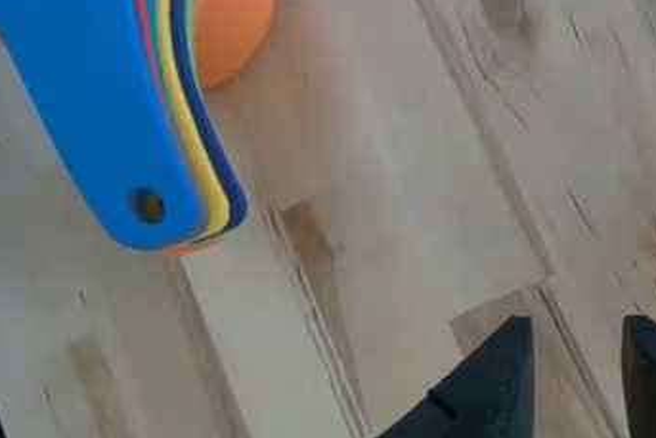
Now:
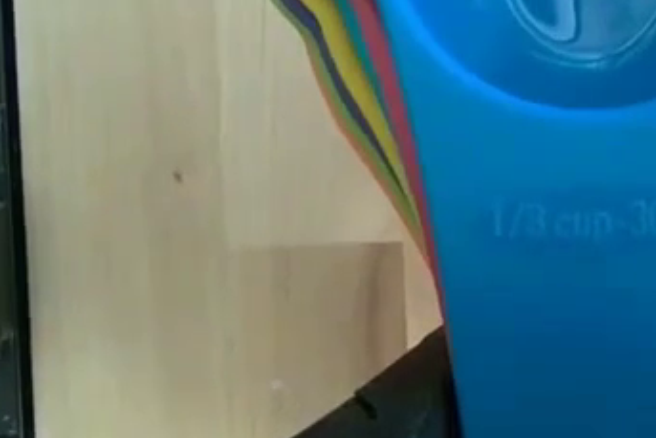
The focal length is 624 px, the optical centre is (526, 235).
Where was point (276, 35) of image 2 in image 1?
hidden
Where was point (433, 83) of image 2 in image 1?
out of view
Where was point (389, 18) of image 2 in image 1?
out of view
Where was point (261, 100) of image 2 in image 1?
hidden
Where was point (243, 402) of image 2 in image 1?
[74, 255]
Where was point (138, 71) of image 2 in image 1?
out of view
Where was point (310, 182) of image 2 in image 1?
hidden
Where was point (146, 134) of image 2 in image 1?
out of view
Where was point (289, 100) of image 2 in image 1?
hidden
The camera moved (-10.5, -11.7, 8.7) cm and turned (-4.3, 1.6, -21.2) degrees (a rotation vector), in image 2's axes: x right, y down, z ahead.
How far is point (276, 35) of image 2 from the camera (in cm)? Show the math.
Match in image 1: hidden, so can't triangulate
Depth by eye ≈ 14.8 cm
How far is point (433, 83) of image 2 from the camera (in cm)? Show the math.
Match in image 1: out of view, so can't triangulate
Depth by eye ≈ 7.1 cm
